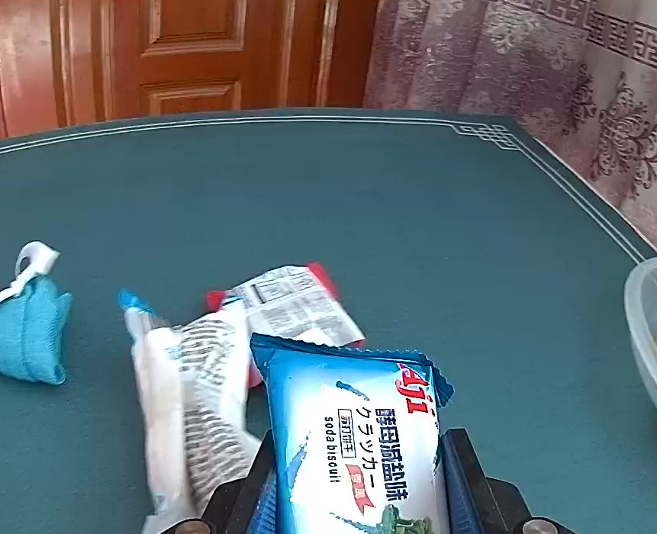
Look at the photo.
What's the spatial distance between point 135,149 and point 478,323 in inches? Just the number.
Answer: 13.7
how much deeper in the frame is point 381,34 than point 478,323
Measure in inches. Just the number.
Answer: 16.9
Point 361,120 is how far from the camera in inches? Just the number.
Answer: 20.5
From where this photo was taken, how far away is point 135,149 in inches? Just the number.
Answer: 16.5
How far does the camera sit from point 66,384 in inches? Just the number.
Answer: 8.3
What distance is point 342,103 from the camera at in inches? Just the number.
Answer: 35.8
